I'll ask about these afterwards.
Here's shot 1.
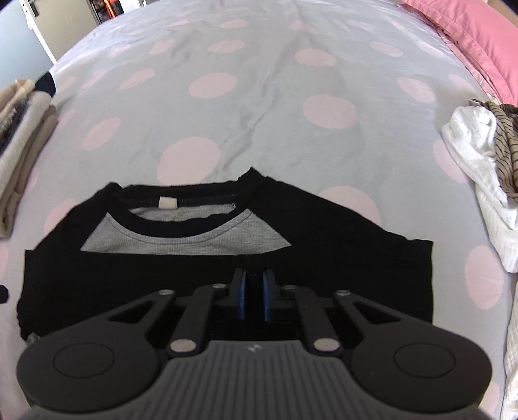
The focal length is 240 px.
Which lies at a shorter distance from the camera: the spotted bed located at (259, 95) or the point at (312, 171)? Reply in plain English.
The point at (312, 171) is closest.

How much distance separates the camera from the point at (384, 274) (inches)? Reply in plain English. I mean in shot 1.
Roughly 7.1 in from the viewpoint.

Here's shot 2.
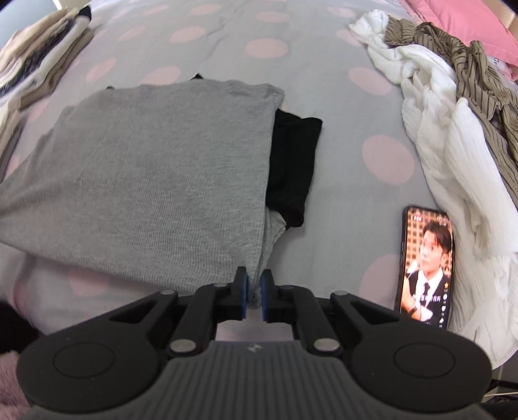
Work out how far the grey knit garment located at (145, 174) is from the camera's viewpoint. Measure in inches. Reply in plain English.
The camera is 9.7 in from the grey knit garment located at (145, 174).

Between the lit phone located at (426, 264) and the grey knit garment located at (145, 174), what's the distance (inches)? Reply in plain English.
Straight line: 12.6 in.

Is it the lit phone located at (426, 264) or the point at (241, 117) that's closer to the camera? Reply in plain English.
The lit phone located at (426, 264) is nearer.

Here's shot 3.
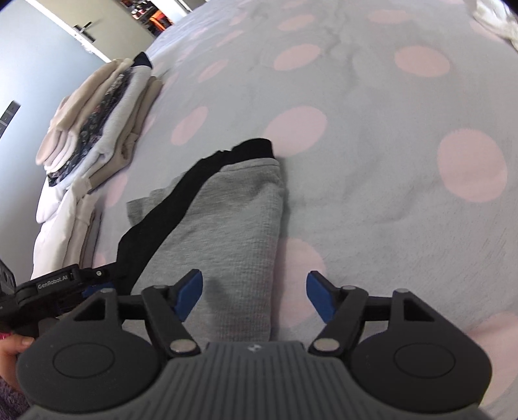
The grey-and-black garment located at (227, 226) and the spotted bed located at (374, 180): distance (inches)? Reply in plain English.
Straight line: 4.8 in.

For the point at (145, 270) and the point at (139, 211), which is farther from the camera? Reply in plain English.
Looks like the point at (139, 211).

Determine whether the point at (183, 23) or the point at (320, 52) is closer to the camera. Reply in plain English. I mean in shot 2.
The point at (320, 52), by the look of it.

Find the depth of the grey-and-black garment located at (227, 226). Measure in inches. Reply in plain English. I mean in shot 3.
About 7.6 in.

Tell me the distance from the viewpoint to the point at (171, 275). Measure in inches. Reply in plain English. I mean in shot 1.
Approximately 7.5 in.

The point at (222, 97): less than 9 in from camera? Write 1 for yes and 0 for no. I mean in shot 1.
0

